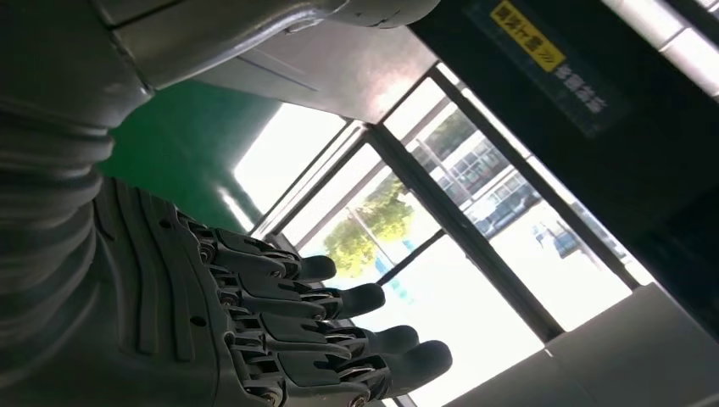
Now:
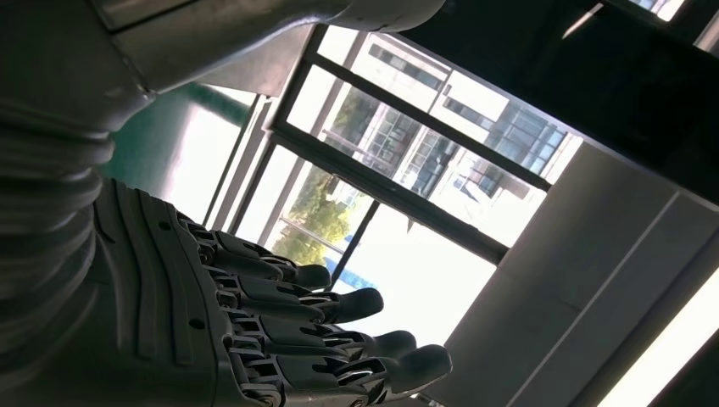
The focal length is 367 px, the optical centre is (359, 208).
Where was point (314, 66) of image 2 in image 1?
[428, 79]
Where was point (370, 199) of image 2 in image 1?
[437, 225]
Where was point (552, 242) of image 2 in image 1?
[616, 345]
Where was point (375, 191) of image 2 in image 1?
[443, 218]
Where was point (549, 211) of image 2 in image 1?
[627, 313]
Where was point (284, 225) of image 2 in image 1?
[346, 215]
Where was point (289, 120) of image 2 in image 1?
[386, 123]
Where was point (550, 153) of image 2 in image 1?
hidden
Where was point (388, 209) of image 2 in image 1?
[451, 241]
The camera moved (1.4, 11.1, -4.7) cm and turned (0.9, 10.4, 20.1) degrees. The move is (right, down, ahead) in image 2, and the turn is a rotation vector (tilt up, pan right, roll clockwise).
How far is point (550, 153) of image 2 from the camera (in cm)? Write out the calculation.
In image 1: hidden, so can't triangulate
Estimated depth ≈ 235.4 cm
